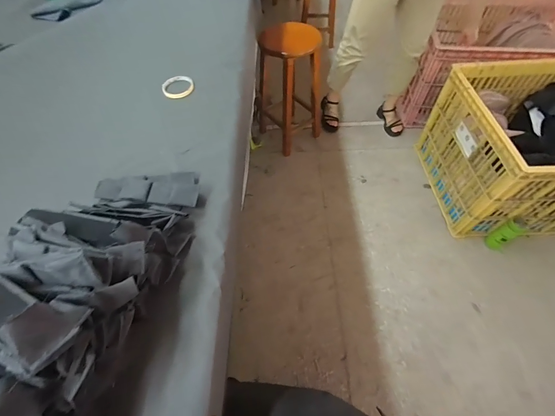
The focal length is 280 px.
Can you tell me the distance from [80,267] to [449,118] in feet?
5.52

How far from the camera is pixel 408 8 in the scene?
1463 mm

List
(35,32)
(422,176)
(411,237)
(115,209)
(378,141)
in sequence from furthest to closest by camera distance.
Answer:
(378,141), (422,176), (411,237), (35,32), (115,209)

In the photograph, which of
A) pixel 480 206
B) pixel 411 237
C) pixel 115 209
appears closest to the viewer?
pixel 115 209

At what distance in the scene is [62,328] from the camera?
0.29 meters

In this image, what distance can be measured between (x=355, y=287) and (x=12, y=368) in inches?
47.35

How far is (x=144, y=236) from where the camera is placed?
1.408ft

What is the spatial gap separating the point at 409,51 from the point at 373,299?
1.39m

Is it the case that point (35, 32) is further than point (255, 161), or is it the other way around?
point (255, 161)

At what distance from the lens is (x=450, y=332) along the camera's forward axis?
120.1 cm

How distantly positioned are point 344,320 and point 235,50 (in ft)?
3.82

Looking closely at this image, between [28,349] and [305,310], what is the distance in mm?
1112

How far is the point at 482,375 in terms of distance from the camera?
112.0cm

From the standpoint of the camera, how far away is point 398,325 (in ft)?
3.96

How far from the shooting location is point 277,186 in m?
1.62

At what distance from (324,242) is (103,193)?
1.04m

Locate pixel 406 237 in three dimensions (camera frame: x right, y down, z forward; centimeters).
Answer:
(63.8, 14.5, 144.1)

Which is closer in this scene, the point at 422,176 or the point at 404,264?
the point at 404,264

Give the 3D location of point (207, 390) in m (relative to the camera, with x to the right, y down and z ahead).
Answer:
(-0.098, 0.252, 0.394)

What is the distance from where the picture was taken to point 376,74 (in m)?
1.82

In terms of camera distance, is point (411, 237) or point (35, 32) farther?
point (411, 237)

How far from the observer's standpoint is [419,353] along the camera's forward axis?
116.0 cm

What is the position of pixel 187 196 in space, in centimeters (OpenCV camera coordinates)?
(-17.3, -2.2, 53.3)
